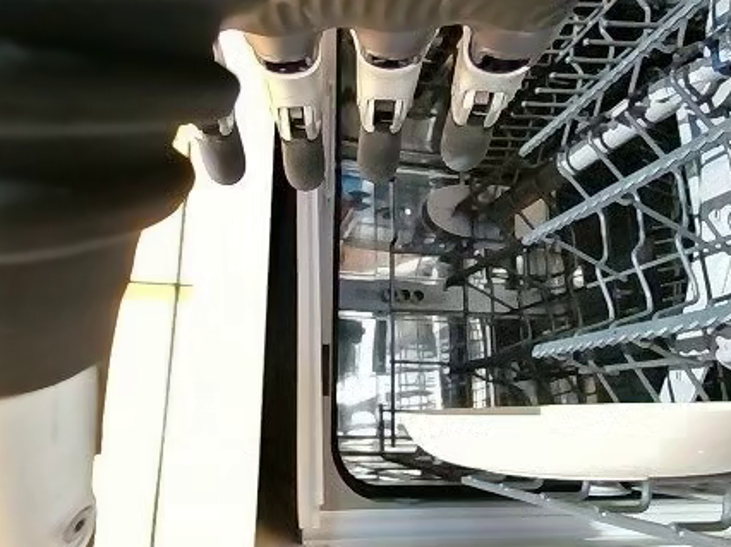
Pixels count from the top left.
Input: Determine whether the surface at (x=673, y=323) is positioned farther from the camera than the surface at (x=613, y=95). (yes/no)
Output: No
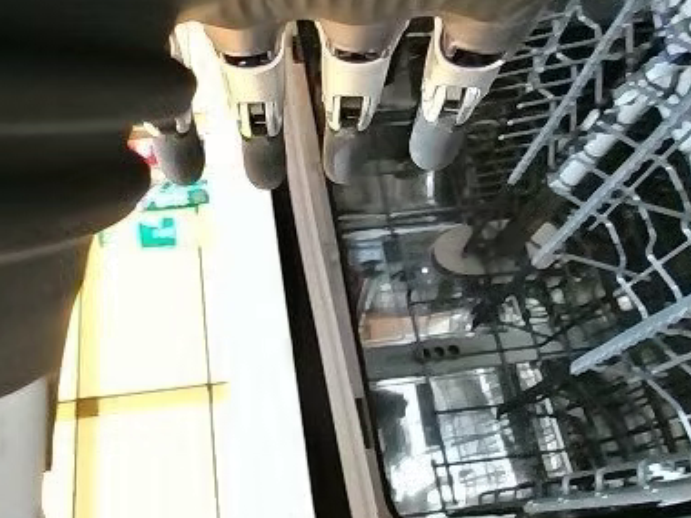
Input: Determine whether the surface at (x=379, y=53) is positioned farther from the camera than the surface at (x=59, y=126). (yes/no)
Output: Yes
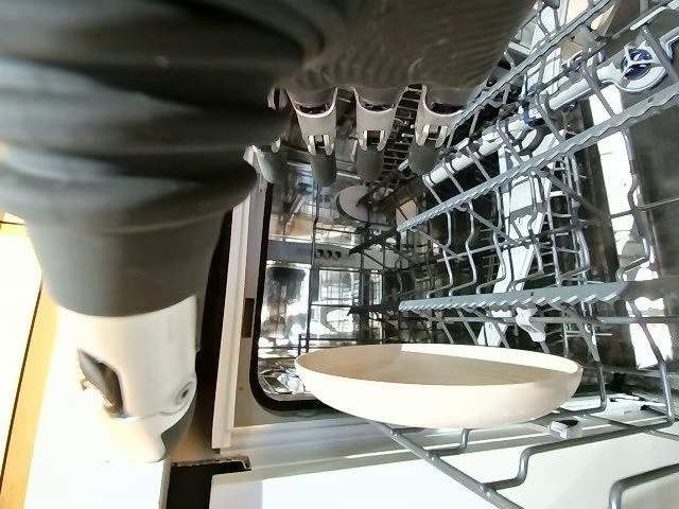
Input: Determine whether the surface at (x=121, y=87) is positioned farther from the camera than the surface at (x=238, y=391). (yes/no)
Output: No
